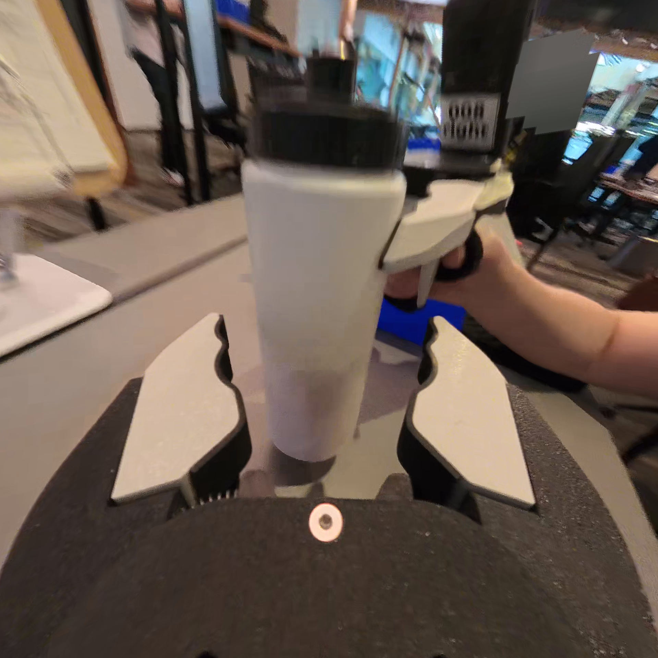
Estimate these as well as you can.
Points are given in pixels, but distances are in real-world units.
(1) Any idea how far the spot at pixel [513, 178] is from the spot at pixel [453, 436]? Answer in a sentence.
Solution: The distance is about 233.6 cm.
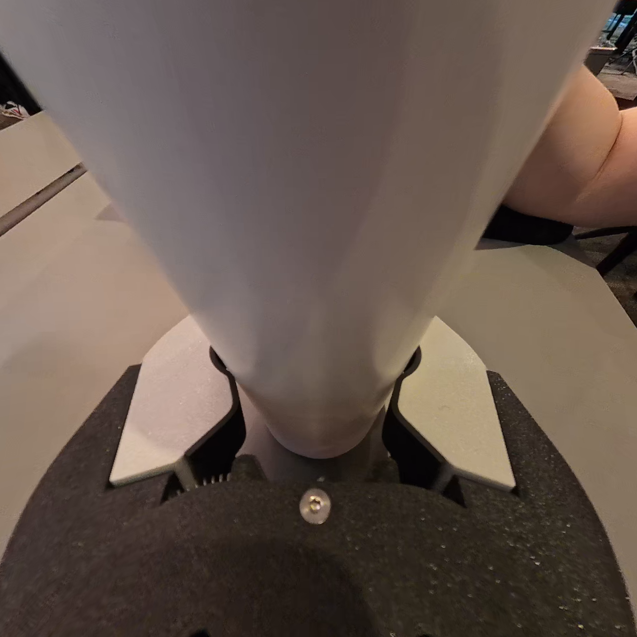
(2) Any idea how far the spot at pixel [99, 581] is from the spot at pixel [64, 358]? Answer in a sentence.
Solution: The distance is about 20.4 cm.
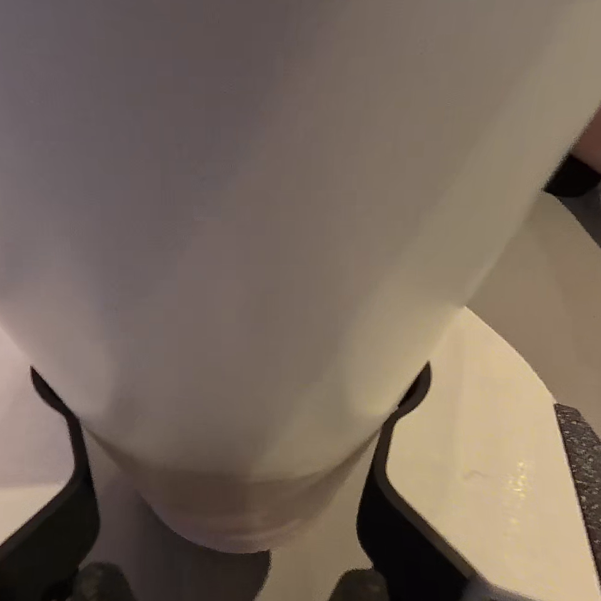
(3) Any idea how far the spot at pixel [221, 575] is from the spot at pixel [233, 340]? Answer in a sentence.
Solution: The distance is about 15.5 cm.
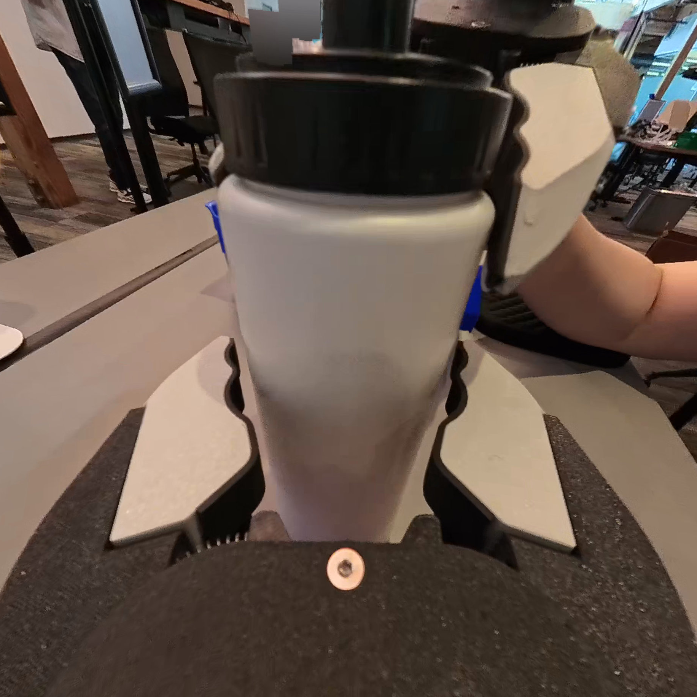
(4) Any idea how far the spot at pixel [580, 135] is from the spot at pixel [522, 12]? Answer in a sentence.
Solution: The distance is about 8.4 cm.
